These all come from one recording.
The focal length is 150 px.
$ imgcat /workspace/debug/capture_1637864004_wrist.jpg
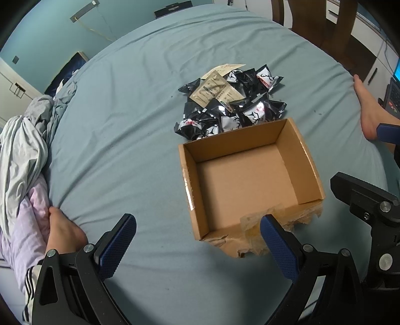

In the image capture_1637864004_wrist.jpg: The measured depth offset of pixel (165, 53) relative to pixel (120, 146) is 8.3 centimetres.
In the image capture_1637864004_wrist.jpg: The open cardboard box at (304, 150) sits 17.3 centimetres from the camera.
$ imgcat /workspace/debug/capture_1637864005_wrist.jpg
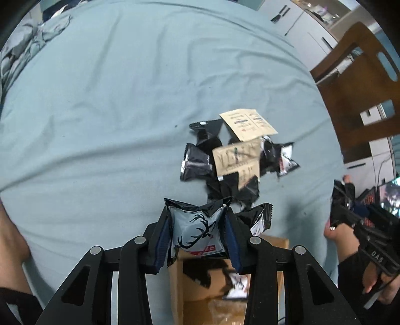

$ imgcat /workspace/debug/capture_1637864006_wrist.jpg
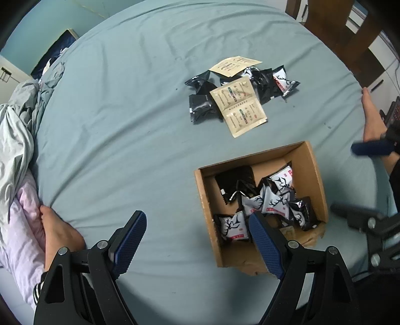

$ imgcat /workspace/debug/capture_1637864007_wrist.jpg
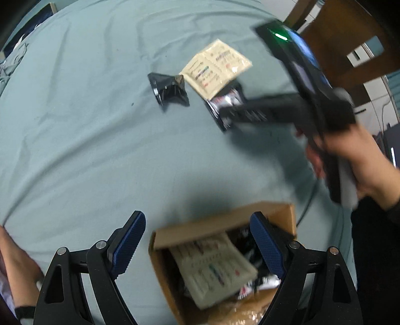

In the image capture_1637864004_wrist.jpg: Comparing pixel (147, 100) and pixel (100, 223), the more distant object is pixel (147, 100).
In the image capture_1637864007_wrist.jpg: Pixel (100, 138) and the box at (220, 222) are 19.6 centimetres apart.
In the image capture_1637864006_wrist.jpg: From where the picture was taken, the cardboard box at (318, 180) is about 17.0 centimetres away.
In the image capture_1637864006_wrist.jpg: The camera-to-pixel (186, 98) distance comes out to 27.6 centimetres.
